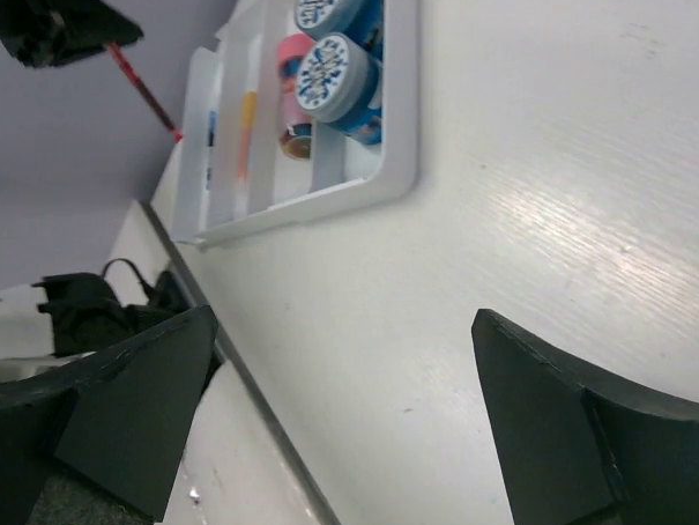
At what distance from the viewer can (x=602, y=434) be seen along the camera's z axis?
0.228ft

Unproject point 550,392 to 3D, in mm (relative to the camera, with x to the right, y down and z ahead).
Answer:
(40, 26, 89)

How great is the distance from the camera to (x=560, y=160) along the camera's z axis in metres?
0.275

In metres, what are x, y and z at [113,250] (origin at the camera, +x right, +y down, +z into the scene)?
(-0.396, -0.020, 0.765)

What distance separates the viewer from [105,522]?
0.293 ft

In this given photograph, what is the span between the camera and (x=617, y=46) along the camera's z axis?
263mm

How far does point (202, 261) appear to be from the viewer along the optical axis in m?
0.565

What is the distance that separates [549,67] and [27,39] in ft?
1.347

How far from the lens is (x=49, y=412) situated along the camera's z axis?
73 millimetres

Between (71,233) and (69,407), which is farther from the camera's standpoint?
(71,233)

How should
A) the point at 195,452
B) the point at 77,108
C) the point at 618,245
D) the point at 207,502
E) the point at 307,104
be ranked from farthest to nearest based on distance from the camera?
the point at 77,108 → the point at 195,452 → the point at 207,502 → the point at 307,104 → the point at 618,245

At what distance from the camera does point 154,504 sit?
109 millimetres

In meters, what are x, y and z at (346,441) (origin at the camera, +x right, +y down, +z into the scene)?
(-0.003, 0.139, 0.354)

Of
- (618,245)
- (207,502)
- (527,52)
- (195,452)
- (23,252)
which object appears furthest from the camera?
(23,252)

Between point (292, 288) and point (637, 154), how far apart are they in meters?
0.296

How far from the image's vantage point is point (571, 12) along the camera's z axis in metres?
0.287

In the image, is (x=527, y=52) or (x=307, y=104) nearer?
(x=527, y=52)

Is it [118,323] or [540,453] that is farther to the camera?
[118,323]

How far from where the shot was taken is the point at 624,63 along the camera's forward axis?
259 mm

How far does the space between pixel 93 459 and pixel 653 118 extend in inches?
11.46

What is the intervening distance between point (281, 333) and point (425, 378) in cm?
16.8

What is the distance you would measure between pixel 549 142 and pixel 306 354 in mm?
258

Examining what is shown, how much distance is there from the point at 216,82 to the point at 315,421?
47.4 centimetres
